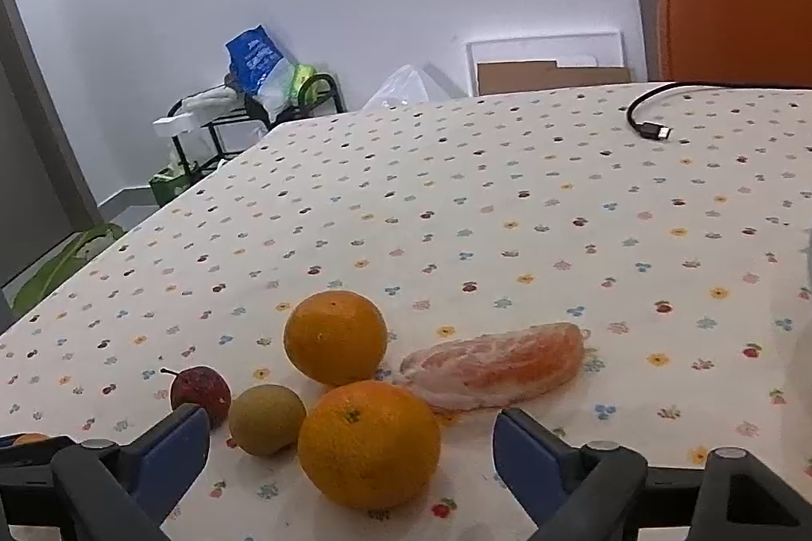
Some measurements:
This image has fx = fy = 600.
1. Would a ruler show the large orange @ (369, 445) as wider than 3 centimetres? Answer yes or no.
Yes
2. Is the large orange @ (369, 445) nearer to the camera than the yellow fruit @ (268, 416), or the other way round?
The large orange
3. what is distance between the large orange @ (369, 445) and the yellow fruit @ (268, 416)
Roughly 5 centimetres
